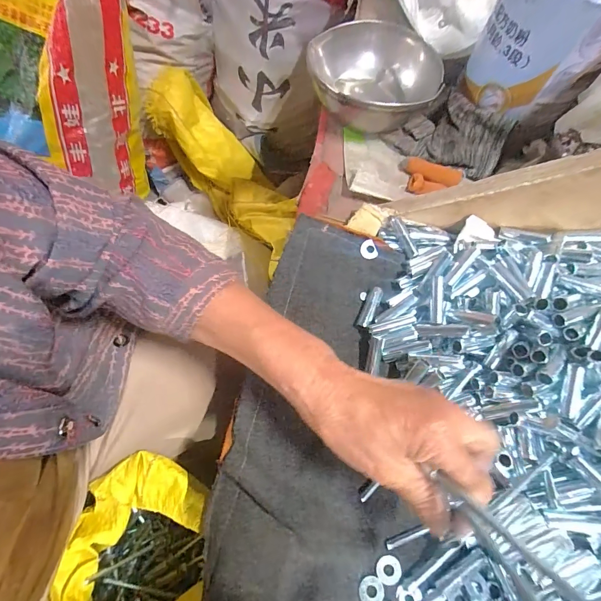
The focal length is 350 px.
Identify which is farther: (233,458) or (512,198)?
(512,198)

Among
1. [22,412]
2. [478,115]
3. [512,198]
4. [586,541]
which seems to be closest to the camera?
[22,412]

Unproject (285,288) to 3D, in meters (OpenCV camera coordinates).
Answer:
(-0.014, -0.011, 0.327)

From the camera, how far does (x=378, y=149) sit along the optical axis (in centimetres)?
42.5

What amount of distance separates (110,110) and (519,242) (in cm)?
68.1

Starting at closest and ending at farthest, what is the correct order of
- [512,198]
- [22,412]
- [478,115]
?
1. [22,412]
2. [512,198]
3. [478,115]

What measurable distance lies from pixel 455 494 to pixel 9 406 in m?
0.25

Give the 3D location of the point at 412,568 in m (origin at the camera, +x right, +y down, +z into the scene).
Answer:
(0.084, 0.200, 0.262)

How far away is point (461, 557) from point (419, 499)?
0.332 feet

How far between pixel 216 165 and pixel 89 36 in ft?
1.09

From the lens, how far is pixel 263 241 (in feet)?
2.54

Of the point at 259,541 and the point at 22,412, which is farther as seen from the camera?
the point at 259,541

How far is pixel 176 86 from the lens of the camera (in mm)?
740

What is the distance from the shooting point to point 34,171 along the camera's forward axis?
0.22m

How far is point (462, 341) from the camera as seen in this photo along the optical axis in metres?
0.29

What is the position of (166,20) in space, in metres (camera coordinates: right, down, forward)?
(-0.265, -0.556, 0.697)

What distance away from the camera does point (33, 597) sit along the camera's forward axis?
278mm

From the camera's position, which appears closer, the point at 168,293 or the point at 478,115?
the point at 168,293

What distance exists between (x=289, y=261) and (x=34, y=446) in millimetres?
228

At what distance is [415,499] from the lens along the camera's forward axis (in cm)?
21.4

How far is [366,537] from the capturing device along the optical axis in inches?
10.59

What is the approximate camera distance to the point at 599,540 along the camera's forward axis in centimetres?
24.8

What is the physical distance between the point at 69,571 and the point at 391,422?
1.377ft
